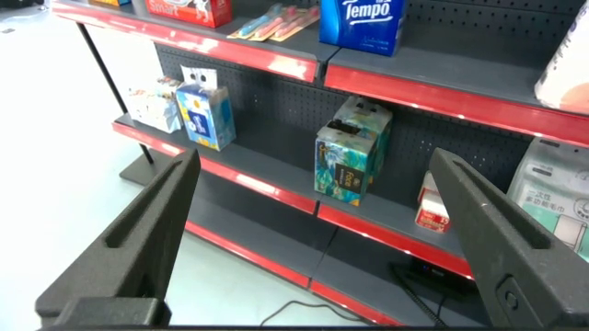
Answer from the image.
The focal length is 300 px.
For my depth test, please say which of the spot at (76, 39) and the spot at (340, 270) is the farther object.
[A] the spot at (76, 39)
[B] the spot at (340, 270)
A
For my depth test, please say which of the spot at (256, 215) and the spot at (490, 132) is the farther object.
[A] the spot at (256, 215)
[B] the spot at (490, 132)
A
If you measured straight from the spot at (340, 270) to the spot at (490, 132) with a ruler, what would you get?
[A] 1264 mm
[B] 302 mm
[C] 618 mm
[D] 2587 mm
C
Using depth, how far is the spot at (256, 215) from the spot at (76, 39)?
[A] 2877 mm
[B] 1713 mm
A
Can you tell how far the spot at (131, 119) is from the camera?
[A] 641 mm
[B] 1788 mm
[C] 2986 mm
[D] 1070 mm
D
